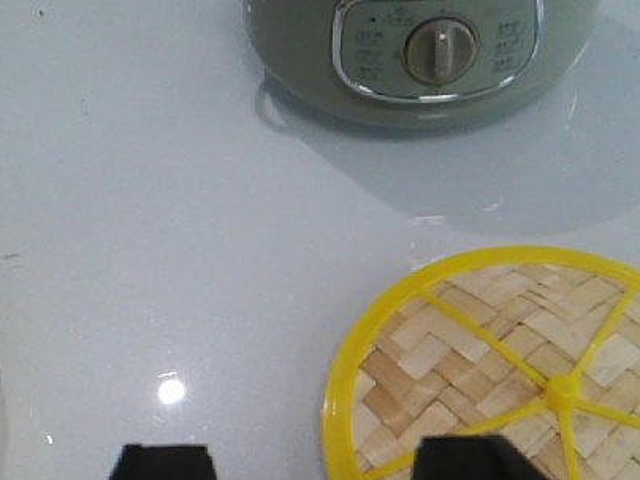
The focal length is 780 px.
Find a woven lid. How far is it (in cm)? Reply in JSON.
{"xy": [558, 350], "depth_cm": 38.3}
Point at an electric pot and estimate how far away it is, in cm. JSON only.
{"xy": [400, 26], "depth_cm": 44.2}
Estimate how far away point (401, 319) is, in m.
0.417
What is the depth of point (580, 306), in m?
0.406
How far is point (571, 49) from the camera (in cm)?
49.9
